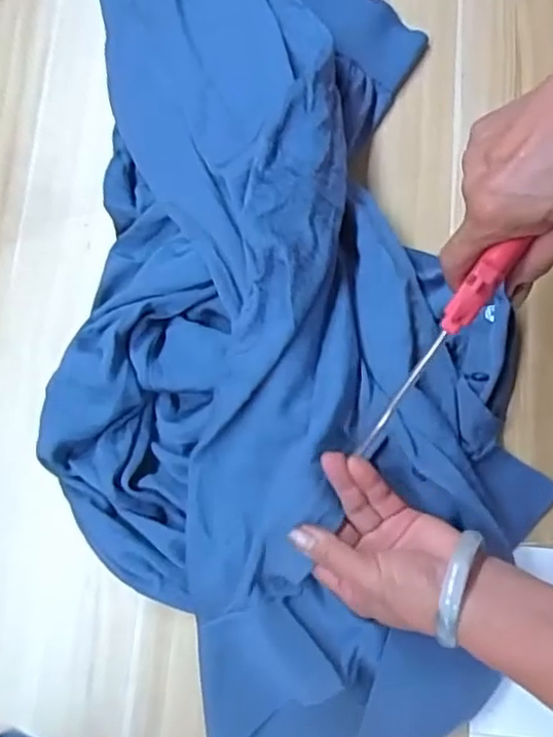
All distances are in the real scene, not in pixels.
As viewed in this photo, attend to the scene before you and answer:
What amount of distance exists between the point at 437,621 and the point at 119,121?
44.0 cm

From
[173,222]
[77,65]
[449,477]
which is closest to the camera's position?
[449,477]

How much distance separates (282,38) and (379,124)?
0.10 metres

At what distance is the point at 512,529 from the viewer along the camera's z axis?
46.8cm

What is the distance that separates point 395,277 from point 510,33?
0.26 meters

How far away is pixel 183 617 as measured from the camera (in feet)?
1.57

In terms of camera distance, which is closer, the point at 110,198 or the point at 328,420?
the point at 328,420

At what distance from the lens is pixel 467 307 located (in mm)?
358

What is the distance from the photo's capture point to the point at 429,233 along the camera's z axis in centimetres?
59.8

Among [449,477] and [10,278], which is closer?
[449,477]

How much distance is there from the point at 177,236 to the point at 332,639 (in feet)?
1.02

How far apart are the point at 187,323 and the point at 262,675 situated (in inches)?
10.11

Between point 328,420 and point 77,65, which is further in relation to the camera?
point 77,65

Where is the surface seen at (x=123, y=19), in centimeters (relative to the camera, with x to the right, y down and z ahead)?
(-12.2, -28.2, 54.4)

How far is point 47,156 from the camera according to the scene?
0.56 meters

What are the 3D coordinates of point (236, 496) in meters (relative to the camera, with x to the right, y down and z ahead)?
(-0.027, 0.089, 0.464)

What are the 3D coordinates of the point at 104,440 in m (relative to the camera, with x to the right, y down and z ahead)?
(-0.124, 0.052, 0.492)

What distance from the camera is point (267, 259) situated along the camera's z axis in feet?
1.44

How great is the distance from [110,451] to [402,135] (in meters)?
0.35

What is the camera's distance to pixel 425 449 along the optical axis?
0.46m

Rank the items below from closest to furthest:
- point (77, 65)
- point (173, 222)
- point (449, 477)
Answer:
point (449, 477), point (173, 222), point (77, 65)

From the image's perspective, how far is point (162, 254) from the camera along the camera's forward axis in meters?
0.51

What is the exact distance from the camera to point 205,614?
46.6cm
